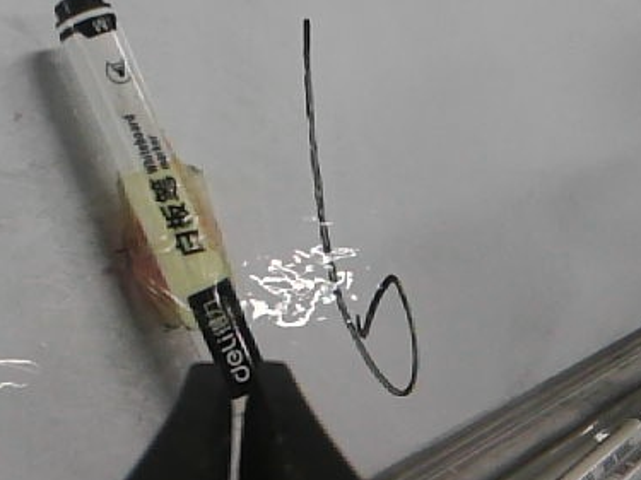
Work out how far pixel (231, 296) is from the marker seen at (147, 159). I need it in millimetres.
39

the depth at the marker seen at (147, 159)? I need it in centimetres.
19.9

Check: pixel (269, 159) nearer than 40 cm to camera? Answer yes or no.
yes

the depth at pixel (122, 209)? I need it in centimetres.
21.0

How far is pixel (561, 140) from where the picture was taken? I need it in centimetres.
34.6

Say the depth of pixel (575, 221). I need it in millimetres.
344

